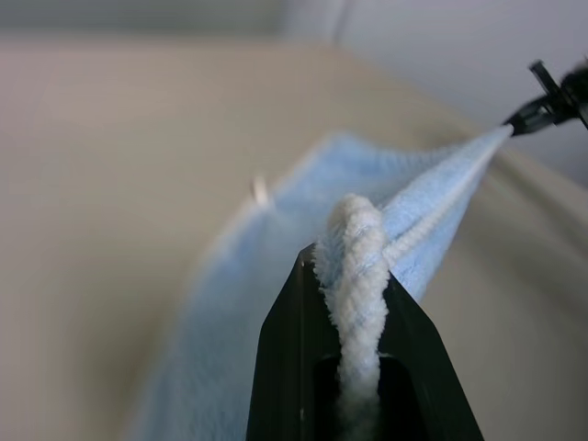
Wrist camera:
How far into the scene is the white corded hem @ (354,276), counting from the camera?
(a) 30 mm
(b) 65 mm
(b) 65 mm
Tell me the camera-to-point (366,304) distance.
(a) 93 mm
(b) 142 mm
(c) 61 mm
(c) 61 mm
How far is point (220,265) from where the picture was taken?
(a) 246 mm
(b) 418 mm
(a) 246 mm
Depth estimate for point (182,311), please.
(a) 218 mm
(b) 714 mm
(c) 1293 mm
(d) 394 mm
(a) 218 mm
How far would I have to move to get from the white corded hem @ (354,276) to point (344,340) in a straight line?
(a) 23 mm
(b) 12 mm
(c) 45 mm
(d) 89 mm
(b) 12 mm
